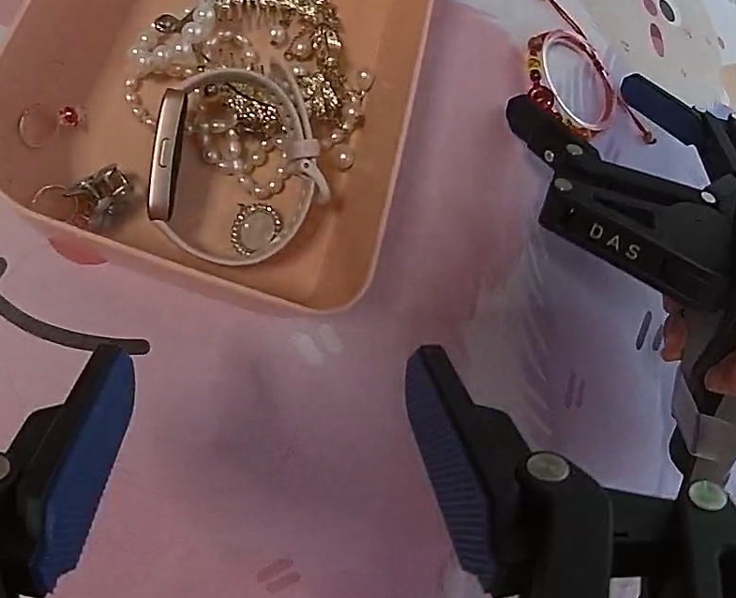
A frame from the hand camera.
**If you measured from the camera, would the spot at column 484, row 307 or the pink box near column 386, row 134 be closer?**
The pink box near column 386, row 134.

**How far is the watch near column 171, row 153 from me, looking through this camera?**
17.0 cm.

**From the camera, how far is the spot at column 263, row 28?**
21.1 cm.

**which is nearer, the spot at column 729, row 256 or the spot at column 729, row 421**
The spot at column 729, row 256.

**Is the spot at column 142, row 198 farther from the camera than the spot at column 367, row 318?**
No.

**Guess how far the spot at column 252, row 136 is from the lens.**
20.4 cm.

